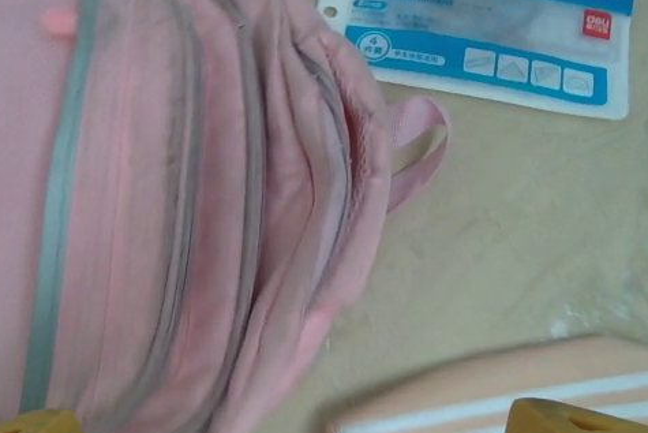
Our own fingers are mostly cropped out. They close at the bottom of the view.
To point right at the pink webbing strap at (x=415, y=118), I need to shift 2.7 inches right and 0.1 inches up.
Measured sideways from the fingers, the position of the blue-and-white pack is 5.2 inches right.
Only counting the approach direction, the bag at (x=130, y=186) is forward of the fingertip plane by 5.8 inches.
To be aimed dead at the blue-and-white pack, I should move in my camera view up.
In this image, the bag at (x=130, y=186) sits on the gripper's left.
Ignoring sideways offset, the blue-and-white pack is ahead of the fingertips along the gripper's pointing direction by 10.5 inches.
